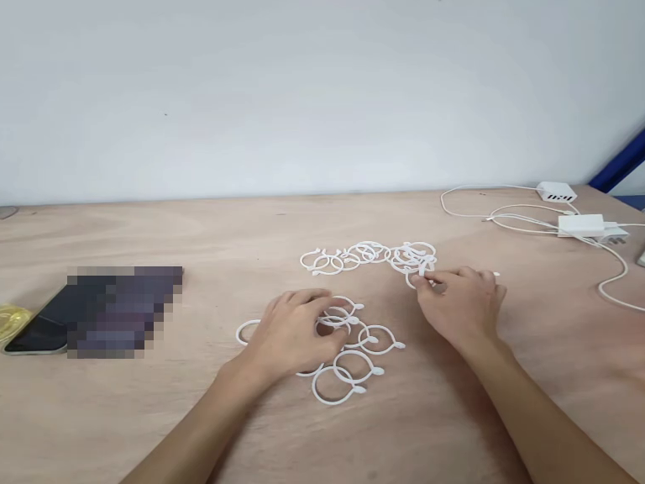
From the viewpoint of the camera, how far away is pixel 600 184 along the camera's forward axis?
619 millimetres

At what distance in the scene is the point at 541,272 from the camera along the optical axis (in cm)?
39.4

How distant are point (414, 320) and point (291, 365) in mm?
182

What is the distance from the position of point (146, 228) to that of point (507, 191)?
0.767 m

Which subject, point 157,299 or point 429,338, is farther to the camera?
point 157,299

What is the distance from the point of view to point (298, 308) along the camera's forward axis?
10.37 inches

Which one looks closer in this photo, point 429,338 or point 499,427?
point 499,427

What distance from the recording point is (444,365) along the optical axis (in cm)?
27.8

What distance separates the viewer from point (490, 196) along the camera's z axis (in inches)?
22.91

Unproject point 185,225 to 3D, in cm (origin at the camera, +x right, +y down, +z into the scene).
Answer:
(-26.3, -4.0, 50.4)

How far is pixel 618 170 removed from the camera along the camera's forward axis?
58.7 centimetres

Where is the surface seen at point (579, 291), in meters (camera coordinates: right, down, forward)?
(0.362, 0.093, 0.361)

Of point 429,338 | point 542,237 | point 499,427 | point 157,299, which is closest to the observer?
point 499,427

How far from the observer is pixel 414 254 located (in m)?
0.419

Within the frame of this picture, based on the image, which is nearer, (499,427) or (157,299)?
(499,427)

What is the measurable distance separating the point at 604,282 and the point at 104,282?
73.0 centimetres

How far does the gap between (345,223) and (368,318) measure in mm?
255

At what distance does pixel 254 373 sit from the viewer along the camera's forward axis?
0.695 ft

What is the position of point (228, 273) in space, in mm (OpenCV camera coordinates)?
(-147, 65, 403)

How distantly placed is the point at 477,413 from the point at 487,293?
153 millimetres

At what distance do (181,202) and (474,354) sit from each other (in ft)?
2.055

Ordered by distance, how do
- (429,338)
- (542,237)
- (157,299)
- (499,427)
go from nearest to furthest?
(499,427) < (429,338) < (157,299) < (542,237)

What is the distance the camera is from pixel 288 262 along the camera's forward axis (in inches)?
16.50
